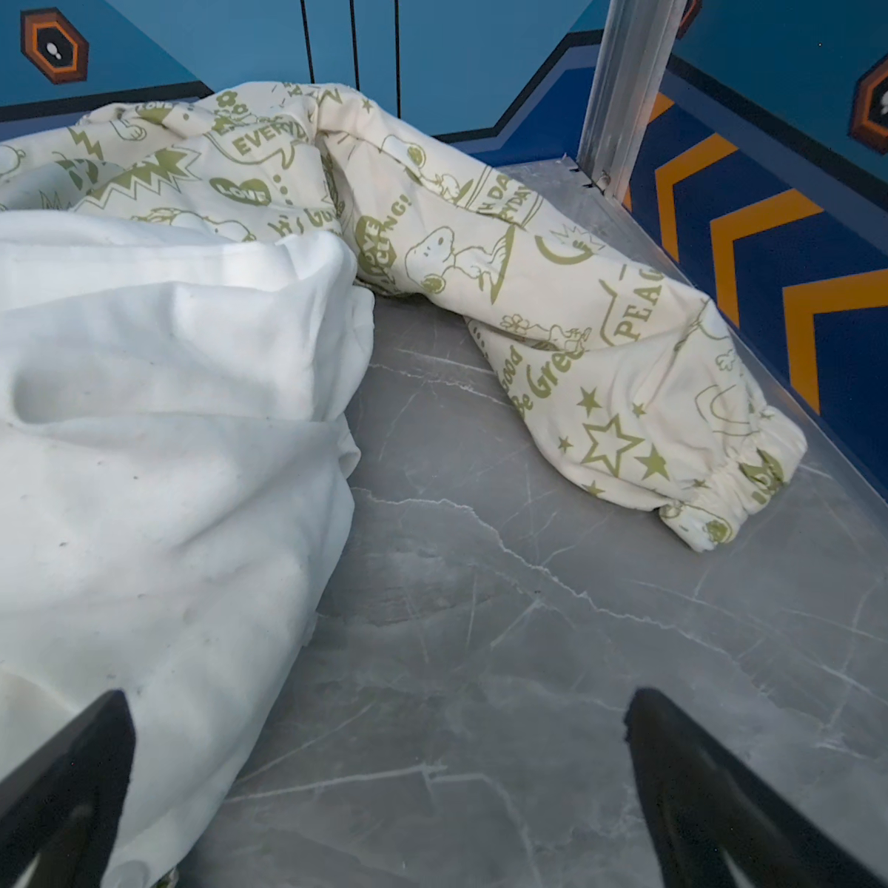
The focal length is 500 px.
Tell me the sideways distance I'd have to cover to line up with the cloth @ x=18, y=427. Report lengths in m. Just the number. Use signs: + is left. 0.075
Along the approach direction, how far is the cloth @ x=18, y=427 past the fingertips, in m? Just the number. 0.034
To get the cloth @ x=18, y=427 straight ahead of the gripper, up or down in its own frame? up
